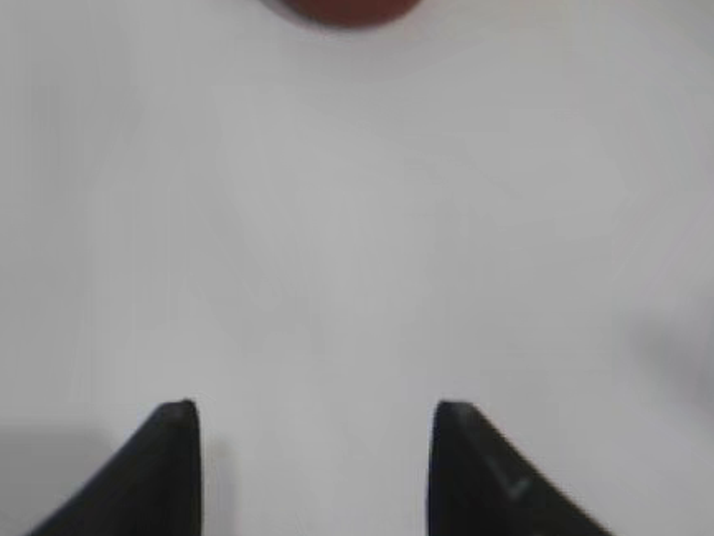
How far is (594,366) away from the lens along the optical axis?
0.297 metres

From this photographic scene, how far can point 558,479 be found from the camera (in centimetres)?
27.5

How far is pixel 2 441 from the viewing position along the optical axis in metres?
0.273

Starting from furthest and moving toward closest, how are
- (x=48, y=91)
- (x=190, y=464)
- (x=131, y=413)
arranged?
(x=48, y=91), (x=131, y=413), (x=190, y=464)

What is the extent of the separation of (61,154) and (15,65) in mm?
63

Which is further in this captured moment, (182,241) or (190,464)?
(182,241)

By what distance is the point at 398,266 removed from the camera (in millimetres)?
315

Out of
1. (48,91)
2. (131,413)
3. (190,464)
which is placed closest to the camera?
(190,464)

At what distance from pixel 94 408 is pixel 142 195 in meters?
0.093

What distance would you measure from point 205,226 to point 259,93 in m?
0.075

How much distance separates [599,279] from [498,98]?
0.096m

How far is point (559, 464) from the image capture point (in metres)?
0.278

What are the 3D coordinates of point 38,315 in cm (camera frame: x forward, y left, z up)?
(29.8, 12.0, -1.8)

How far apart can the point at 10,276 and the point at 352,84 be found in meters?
0.168

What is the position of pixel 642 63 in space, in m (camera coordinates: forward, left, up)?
(0.374, -0.127, 0.092)

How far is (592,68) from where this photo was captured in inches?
14.67

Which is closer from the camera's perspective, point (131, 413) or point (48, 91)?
point (131, 413)

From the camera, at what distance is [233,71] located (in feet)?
1.205

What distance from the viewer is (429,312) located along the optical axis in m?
0.305

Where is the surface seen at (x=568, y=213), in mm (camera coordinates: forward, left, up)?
(331, -84, 22)

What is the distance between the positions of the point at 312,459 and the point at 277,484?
0.046 feet

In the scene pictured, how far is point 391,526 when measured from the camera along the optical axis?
265 mm

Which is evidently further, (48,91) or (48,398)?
(48,91)
